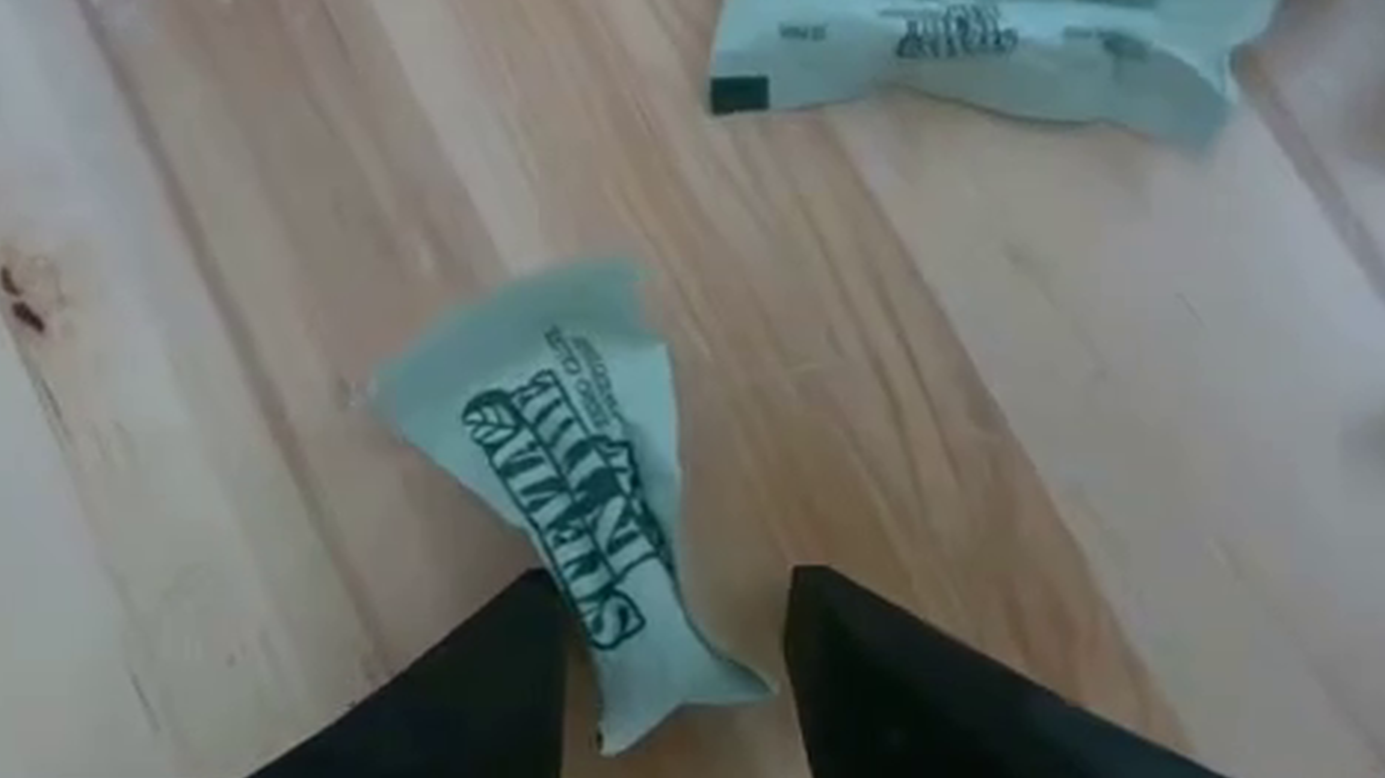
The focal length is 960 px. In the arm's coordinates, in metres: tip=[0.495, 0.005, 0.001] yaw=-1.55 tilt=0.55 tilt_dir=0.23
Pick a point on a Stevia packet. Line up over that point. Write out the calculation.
Stevia packet: pixel (575, 495)
Spot straight below the gripper: (687, 613)
Offset right in the image ≈ -0.011 m
Offset up in the image ≈ 0.012 m
Image right, in the arm's axes = (cos(yaw), sin(yaw)) = (cos(-1.55), sin(-1.55)) = (0.021, -1.000)
Image up, in the arm's axes = (-sin(yaw), cos(yaw)) = (1.000, 0.021)
Move = offset right × image right + offset up × image up = -0.011 × (0.021, -1.000) + 0.012 × (1.000, 0.021) = (0.012, 0.011) m
New position = tip + move = (0.495, 0.005) + (0.012, 0.011) = (0.507, 0.016) m
Distance to move = √(0.012² + 0.011²) = 0.016 m
Lined up to begin with (within 0.02 m)? 0.016 < 0.02, so yes
